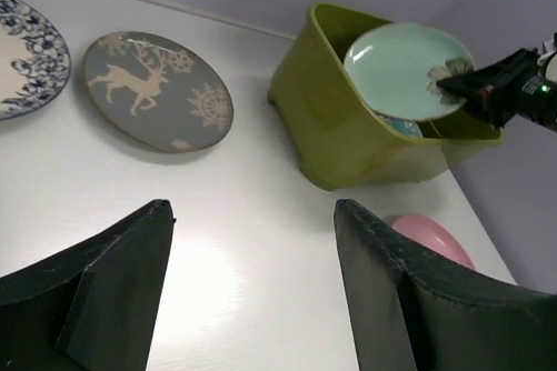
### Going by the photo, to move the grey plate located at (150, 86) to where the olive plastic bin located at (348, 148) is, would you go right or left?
right

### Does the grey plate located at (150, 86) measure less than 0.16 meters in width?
no

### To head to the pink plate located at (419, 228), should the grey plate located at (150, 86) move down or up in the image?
down

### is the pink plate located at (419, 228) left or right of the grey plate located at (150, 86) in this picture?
right

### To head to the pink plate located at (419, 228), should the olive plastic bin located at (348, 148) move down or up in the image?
down

